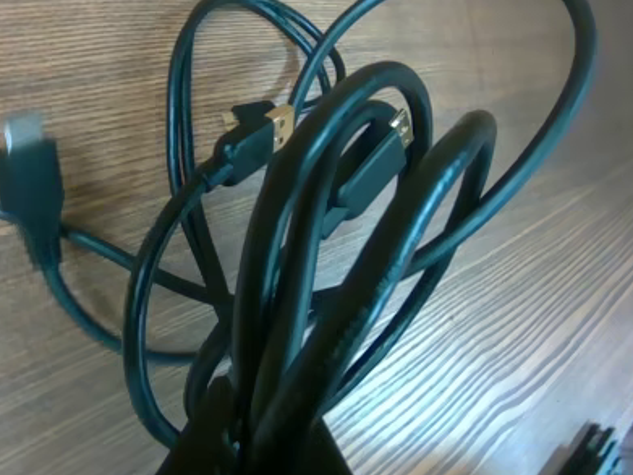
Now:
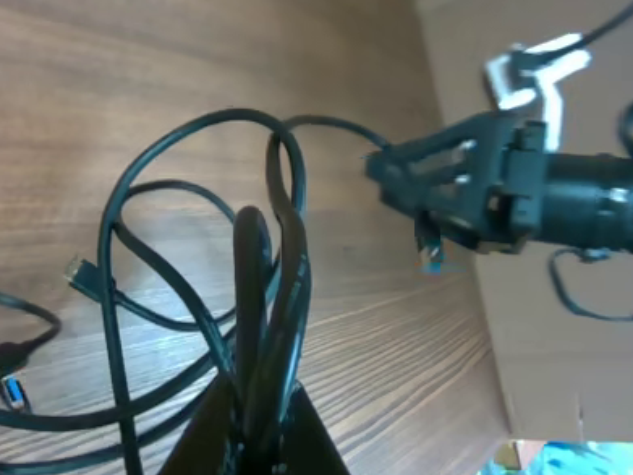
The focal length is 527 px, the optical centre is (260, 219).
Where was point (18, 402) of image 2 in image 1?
hidden
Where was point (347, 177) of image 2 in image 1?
[532, 45]
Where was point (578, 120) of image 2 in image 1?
out of view
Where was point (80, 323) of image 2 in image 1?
hidden
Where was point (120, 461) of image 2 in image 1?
hidden
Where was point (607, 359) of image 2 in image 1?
out of view
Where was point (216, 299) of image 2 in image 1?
hidden
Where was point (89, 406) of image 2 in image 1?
hidden
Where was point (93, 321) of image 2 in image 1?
hidden
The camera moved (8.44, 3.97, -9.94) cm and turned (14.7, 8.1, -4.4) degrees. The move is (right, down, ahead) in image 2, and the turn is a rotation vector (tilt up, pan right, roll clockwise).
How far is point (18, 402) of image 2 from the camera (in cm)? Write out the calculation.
In image 1: hidden, so can't triangulate
Estimated depth ≈ 31.8 cm
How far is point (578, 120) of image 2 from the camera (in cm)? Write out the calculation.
In image 1: out of view, so can't triangulate
Estimated depth ≈ 79.3 cm
